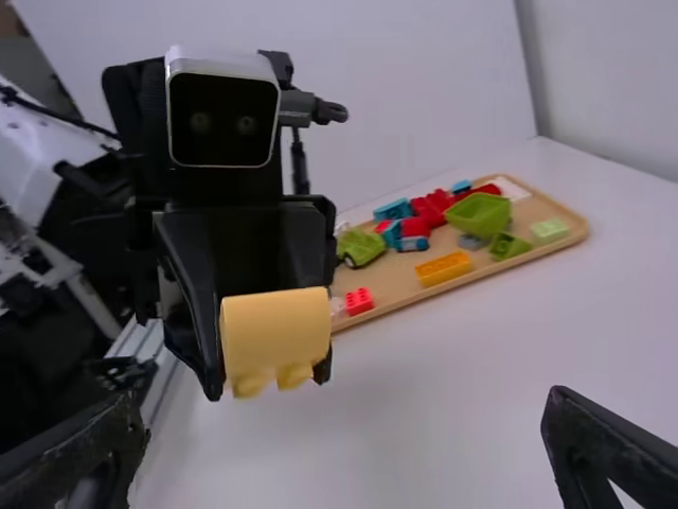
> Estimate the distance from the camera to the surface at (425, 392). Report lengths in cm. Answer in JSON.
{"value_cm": 37}
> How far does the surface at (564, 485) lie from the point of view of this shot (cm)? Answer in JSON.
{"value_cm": 9}
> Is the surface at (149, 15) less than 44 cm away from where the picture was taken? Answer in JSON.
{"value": false}
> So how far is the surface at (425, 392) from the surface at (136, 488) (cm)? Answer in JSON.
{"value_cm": 30}
